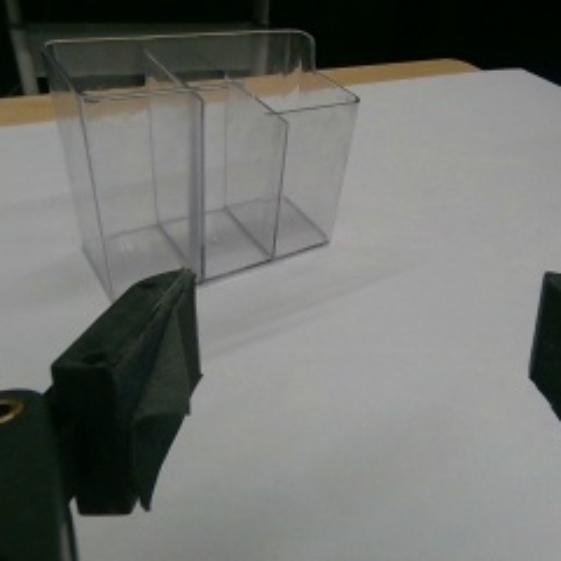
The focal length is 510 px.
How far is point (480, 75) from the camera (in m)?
0.595
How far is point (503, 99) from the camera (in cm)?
54.3
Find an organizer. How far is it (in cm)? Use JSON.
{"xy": [206, 122], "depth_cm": 20.0}
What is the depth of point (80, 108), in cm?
17.5
